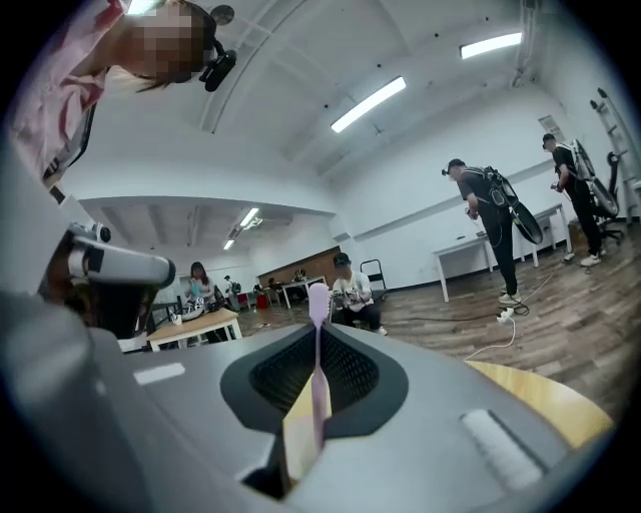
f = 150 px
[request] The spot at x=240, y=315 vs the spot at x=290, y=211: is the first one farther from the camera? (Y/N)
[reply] Y.
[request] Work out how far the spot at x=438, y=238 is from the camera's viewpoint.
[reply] Around 2.26 m.
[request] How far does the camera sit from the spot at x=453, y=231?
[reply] Around 2.08 m.
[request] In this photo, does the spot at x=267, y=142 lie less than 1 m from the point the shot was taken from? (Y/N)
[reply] N.
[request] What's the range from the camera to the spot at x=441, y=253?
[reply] Around 1.61 m.
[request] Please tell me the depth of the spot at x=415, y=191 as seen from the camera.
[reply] Around 2.37 m.
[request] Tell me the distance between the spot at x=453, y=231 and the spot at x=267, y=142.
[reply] Around 3.55 m.
